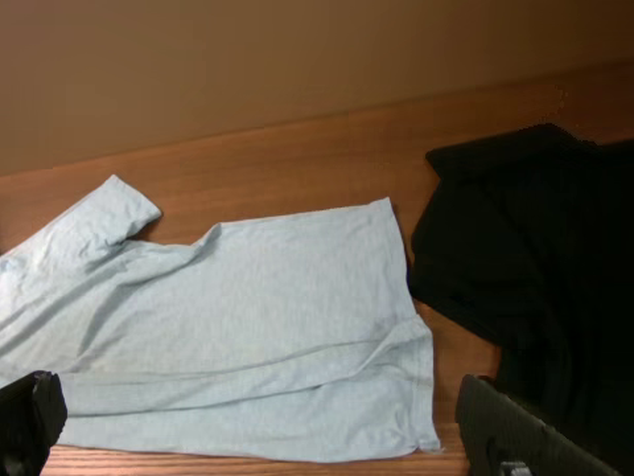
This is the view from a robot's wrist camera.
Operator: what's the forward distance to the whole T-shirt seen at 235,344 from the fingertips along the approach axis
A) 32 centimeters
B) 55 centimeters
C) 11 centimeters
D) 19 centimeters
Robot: A)
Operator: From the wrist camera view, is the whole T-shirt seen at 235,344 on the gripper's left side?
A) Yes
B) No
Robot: A)
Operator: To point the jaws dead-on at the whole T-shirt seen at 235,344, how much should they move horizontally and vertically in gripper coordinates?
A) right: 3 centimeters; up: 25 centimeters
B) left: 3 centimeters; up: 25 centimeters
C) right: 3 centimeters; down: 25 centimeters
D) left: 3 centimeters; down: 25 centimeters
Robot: D)
